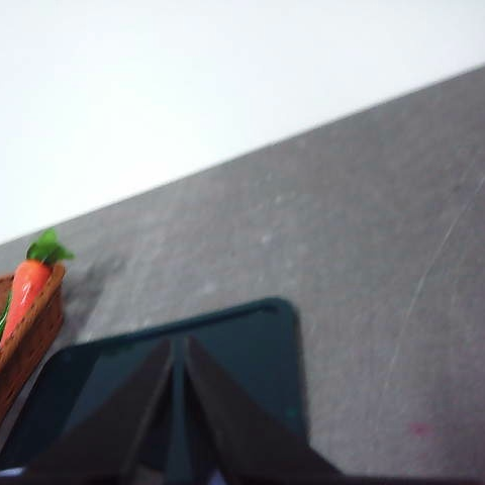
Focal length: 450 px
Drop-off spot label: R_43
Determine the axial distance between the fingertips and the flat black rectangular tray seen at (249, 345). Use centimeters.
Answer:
21.5 centimetres
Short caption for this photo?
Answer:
Dark tray and basket on a grey surface
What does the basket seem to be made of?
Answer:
It seems to be made of woven brown wicker.
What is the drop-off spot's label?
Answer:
R_43
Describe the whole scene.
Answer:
A dark tray with rounded corners sits on a grey, speckled surface, with blurry dark gripper fingers in front of it. At the left edge is part of a brown basket holding an orange carrot with a green top. The background beyond the surface is plain bright white.
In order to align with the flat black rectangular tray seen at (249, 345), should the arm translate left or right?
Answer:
right
